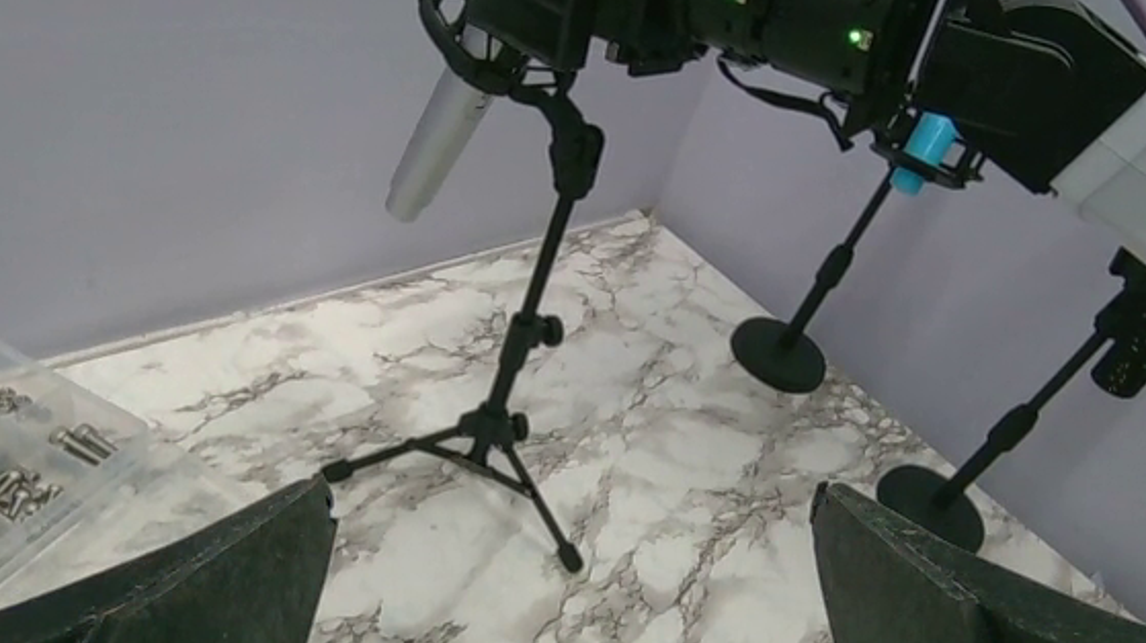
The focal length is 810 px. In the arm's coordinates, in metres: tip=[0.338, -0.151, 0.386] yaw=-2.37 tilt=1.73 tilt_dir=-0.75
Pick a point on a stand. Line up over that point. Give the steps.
Stand: pixel (525, 340)
Spot straight below the gripper: below the picture
Offset right in the picture ≈ 0.019 m
Offset up in the picture ≈ 0.330 m
Picture right, in the arm's axes = (cos(yaw), sin(yaw)) = (cos(-2.37), sin(-2.37)) = (-0.717, -0.697)
Picture up, in the arm's axes = (-sin(yaw), cos(yaw)) = (0.697, -0.717)
Move = offset right × picture right + offset up × picture up = 0.019 × (-0.717, -0.697) + 0.330 × (0.697, -0.717) = (0.216, -0.250) m
Target = tip + move = (0.338, -0.151) + (0.216, -0.250) = (0.554, -0.401) m
Distance to move = √(0.216² + (-0.250)²) = 0.330 m
Lined up already (within 0.02 m)? 0.330 ≥ 0.02, so no
